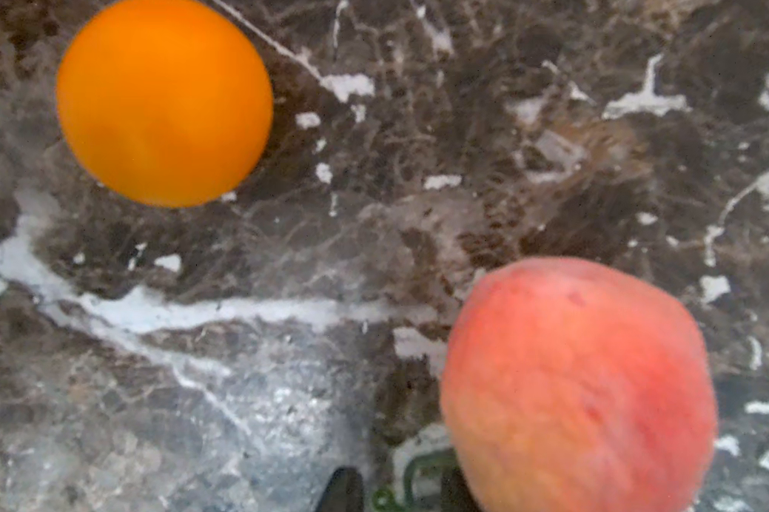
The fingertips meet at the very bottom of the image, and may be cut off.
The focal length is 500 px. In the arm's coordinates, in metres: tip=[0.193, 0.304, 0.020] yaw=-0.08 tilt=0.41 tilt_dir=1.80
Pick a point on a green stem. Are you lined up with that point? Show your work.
Green stem: pixel (405, 492)
Going straight down, the gripper lands at: (412, 459)
Offset right in the picture ≈ -0.001 m
Offset up in the picture ≈ -0.007 m
Picture right, in the arm's axes = (cos(yaw), sin(yaw)) = (cos(-0.08), sin(-0.08)) = (0.997, -0.080)
Picture up, in the arm's axes = (-sin(yaw), cos(yaw)) = (0.080, 0.997)
Move = offset right · picture right + offset up · picture up = -0.001 · (0.997, -0.080) + (-0.007) · (0.080, 0.997) = (-0.002, -0.007) m
Target = tip + move = (0.193, 0.304) + (-0.002, -0.007) = (0.191, 0.297) m
Length of the move = √((-0.002)² + (-0.007)²) = 0.007 m
Lined up (within 0.02 m)? 0.007 < 0.02, so yes
